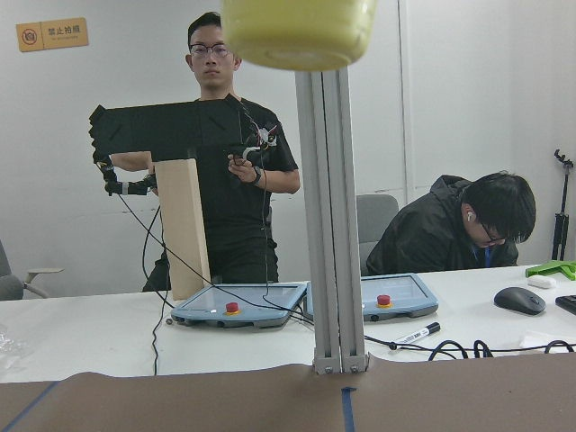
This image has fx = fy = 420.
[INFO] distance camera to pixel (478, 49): 227.7 centimetres.
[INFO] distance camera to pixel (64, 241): 254.1 centimetres.
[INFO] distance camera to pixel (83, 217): 250.7 centimetres.
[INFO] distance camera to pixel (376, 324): 92.1 centimetres.
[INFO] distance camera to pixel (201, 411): 49.0 centimetres.
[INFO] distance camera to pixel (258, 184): 146.0 centimetres.
